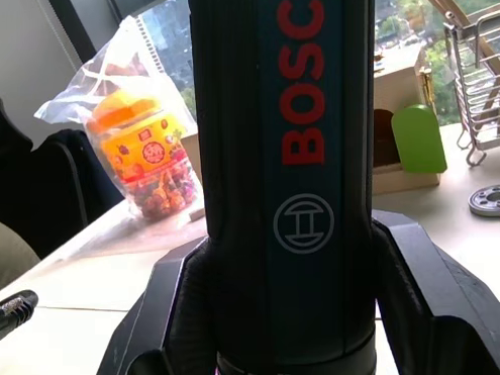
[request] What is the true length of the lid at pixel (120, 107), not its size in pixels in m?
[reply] around 0.088m
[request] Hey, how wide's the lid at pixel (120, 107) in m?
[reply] around 0.048m
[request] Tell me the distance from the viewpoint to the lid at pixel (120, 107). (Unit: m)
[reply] around 0.578m
